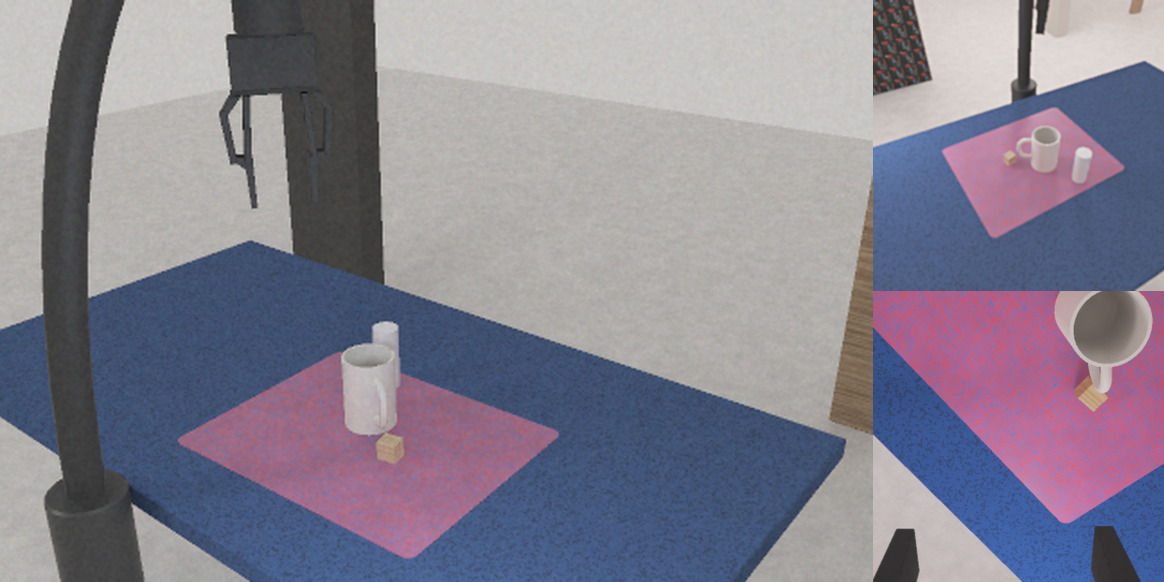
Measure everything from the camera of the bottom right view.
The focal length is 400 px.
Q: Camera-to-point 953,465 range?
A: about 482 millimeters
Q: Relative to the camera, is point 966,510 nearer than the mug @ 1103,324? Return a boolean.
A: false
Q: Identify whichever of point 1154,506 and point 1043,402 lies farther from the camera.
A: point 1154,506
Q: camera to the block @ 1090,394 distance pls
A: about 421 millimeters
Q: Work out how far point 1104,441 is from the camera's viewpoint.
A: about 477 millimeters
